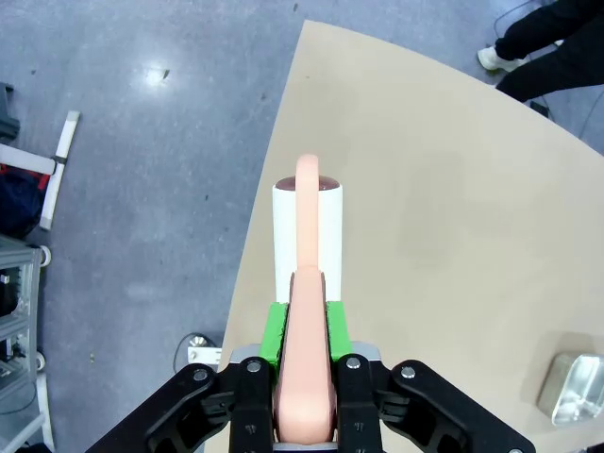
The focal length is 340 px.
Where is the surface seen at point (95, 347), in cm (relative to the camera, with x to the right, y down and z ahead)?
(-85.5, 48.2, 119.3)

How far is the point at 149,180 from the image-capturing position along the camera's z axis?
1.21m

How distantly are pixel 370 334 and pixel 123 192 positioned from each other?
45.00 inches

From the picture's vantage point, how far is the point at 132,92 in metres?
1.19

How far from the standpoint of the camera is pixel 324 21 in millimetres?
1268

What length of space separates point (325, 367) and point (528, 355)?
1.633ft

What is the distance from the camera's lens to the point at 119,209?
1197 mm

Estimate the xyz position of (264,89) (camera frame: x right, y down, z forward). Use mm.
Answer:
(-142, -552, 1247)

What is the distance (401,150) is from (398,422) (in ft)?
1.17

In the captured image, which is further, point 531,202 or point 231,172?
point 231,172

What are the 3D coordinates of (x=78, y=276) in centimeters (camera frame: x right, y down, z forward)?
(-90.4, 18.3, 118.3)

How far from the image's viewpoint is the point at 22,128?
3.731 ft

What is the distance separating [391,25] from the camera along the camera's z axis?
4.242 feet

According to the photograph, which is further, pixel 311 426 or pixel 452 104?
pixel 452 104

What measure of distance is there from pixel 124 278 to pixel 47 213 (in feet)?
1.47

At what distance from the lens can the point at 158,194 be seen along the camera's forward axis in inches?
47.74

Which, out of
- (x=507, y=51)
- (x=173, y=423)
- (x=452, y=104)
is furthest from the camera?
(x=507, y=51)

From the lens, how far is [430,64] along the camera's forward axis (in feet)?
1.33

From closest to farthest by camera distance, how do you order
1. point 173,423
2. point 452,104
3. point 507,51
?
point 173,423, point 452,104, point 507,51

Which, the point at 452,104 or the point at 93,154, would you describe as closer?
the point at 452,104

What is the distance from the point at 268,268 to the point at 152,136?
1.06m

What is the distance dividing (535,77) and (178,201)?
1.43 m

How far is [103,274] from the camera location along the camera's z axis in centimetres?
119.4
